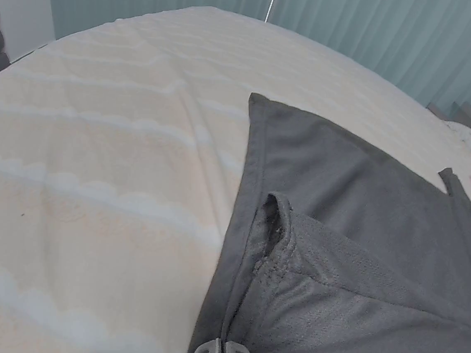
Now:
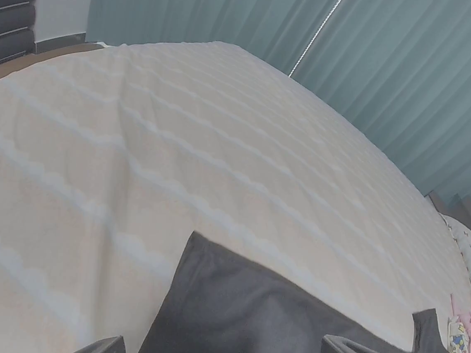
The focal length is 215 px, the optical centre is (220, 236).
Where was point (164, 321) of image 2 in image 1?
[257, 134]
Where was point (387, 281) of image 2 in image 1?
[407, 145]
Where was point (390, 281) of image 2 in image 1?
[410, 147]
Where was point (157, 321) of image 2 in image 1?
[253, 134]
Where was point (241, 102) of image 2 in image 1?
[239, 39]
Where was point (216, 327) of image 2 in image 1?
[295, 138]
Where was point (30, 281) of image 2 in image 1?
[139, 126]
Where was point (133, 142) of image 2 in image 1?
[176, 61]
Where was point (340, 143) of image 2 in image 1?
[331, 61]
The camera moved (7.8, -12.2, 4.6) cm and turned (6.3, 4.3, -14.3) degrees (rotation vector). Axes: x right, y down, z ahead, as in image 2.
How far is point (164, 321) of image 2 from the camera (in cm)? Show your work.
Same point in image 1: (257, 134)
Lens distortion: too large to triangulate
Depth ≈ 14.3 cm
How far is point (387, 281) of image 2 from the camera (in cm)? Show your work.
Same point in image 1: (407, 145)
Lens distortion: too large to triangulate
Depth ≈ 30.1 cm
